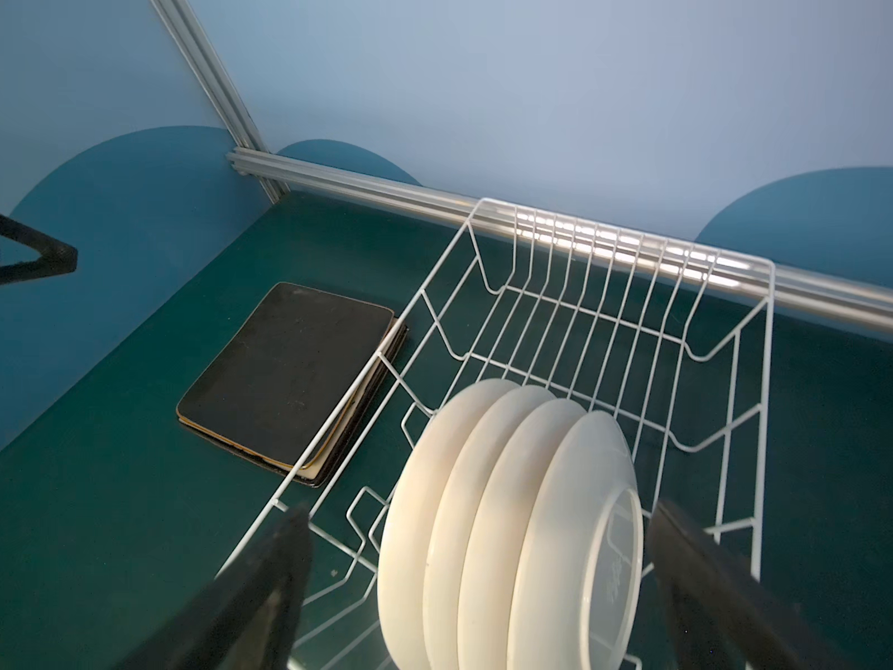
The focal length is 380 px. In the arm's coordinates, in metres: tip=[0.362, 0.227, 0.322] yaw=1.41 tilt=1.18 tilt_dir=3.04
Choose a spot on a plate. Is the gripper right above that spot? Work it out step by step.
Plate: at (422, 482)
Where the gripper would land: (504, 595)
Offset right in the image: about -0.047 m
Offset up in the image: about 0.051 m
Image right, in the arm's axes = (cos(yaw), sin(yaw)) = (cos(1.41), sin(1.41)) = (0.160, 0.987)
Image up, in the arm's axes = (-sin(yaw), cos(yaw)) = (-0.987, 0.160)
Move = offset right * image right + offset up * image up = -0.047 * (0.160, 0.987) + 0.051 * (-0.987, 0.160) = (-0.058, -0.038) m
Target = tip + move = (0.362, 0.227) + (-0.058, -0.038) = (0.304, 0.189) m
Length of the move = sqrt((-0.058)^2 + (-0.038)^2) = 0.069 m
Lined up (within 0.02 m)? 0.069 >= 0.02, so no
